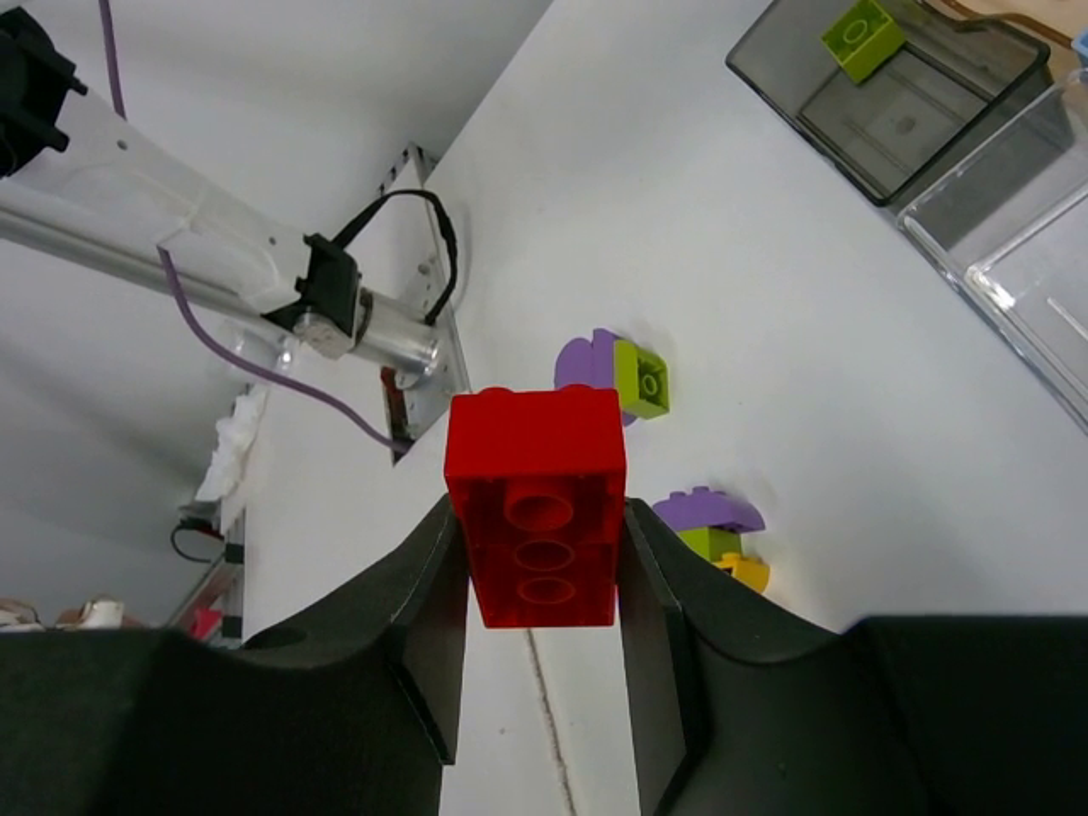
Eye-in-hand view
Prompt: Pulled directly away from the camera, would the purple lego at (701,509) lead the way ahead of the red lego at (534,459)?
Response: Yes.

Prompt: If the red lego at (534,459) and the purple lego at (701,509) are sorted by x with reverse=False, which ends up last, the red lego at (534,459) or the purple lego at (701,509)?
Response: The purple lego.

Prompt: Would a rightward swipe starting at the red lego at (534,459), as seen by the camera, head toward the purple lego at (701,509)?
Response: Yes.

